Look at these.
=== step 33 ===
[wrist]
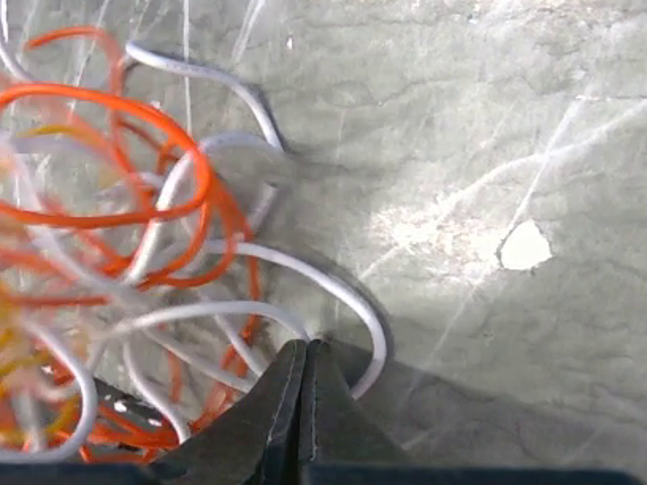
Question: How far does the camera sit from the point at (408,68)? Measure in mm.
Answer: 127 mm

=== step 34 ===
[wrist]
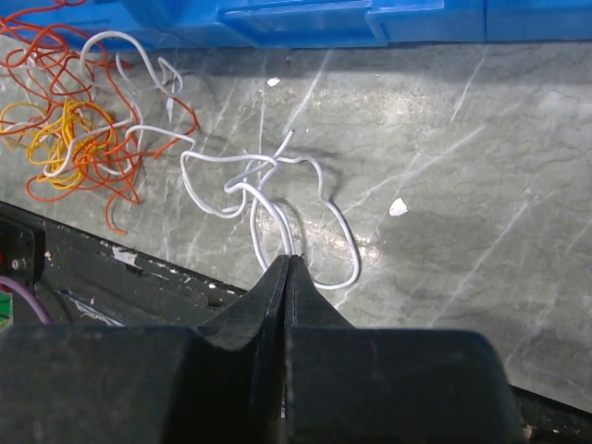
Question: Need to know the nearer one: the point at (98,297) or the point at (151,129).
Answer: the point at (151,129)

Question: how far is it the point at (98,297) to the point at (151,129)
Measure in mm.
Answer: 156 mm

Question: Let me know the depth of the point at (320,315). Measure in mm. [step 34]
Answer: 85 mm

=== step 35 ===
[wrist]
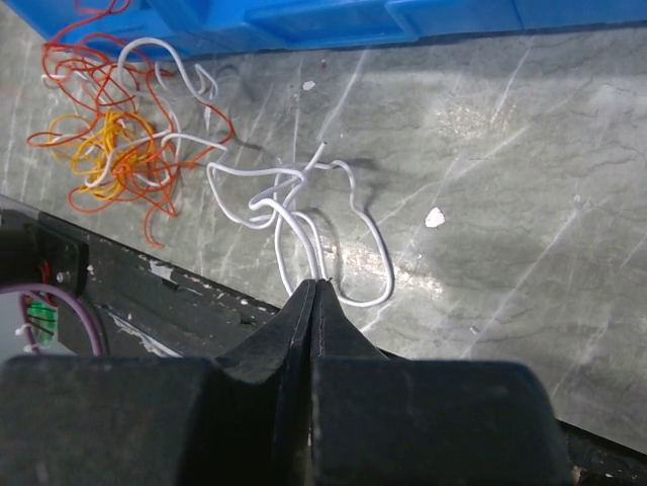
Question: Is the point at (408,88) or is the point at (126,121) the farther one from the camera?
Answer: the point at (126,121)

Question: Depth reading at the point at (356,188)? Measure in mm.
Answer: 212 mm

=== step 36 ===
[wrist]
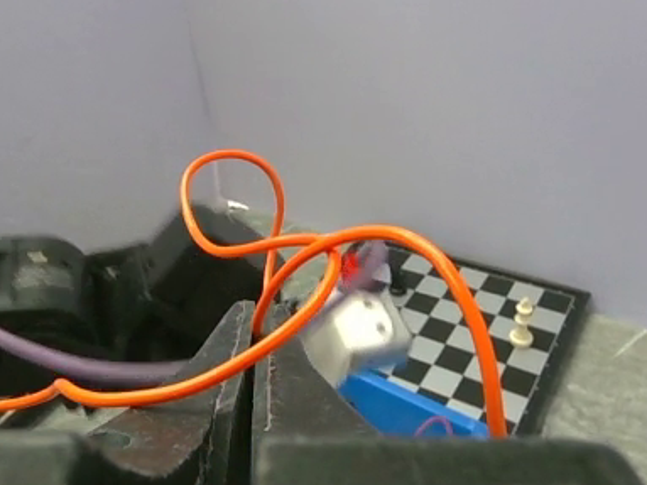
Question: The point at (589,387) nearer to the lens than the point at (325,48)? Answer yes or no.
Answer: yes

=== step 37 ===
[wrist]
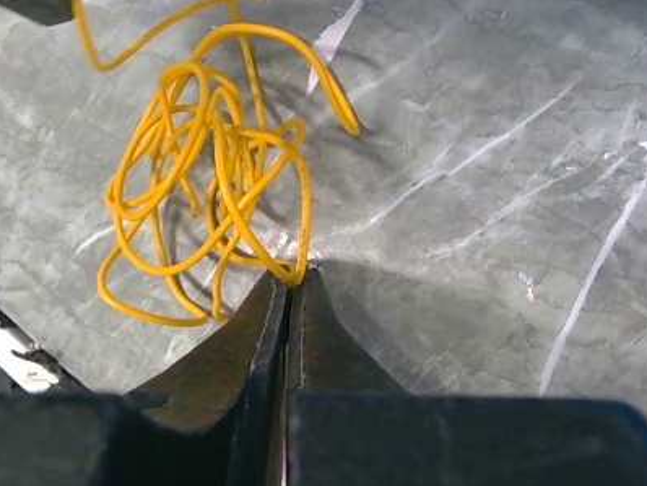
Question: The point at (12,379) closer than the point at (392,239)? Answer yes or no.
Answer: no

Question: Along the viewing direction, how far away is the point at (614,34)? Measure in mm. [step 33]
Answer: 106 mm

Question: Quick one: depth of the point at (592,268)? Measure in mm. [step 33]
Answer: 113 mm

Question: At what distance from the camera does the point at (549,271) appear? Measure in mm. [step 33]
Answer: 117 mm

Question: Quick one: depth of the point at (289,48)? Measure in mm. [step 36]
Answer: 884 mm

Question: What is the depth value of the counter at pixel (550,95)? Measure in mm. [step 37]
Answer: 142 mm

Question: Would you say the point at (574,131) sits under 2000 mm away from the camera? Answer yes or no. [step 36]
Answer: yes

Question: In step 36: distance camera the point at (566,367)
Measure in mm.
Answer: 762 mm

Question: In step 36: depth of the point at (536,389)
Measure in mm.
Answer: 715 mm

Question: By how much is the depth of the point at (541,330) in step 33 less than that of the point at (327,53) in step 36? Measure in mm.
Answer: 736 mm

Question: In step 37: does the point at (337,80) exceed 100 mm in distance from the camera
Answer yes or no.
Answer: yes

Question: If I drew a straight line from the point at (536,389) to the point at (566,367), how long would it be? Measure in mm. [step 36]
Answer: 69 mm

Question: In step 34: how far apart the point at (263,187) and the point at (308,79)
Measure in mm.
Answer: 69 mm

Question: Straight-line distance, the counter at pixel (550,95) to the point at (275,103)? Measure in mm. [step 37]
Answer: 68 mm

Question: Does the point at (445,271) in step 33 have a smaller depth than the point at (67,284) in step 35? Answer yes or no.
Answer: yes

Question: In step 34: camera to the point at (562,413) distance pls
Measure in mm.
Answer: 162 mm

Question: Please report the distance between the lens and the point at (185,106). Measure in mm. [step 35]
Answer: 289 mm

